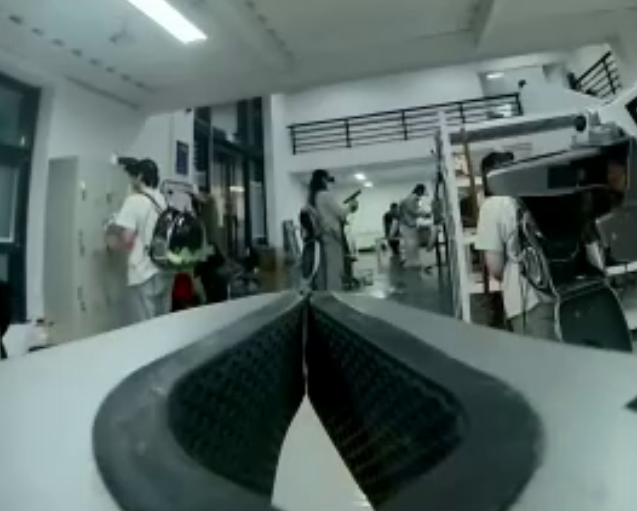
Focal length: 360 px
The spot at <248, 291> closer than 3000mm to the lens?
No.

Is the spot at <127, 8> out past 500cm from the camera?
No.

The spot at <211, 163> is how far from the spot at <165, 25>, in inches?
The 3D distance between the spot at <165, 25> and the spot at <211, 163> comes to 127.4in.

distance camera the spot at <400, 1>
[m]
The spot at <400, 1> is at a depth of 2.436m.

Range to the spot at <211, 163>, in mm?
The camera is separated from the spot at <211, 163> by 5128mm.

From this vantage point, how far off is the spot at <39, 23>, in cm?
The camera is separated from the spot at <39, 23> by 220.8cm.

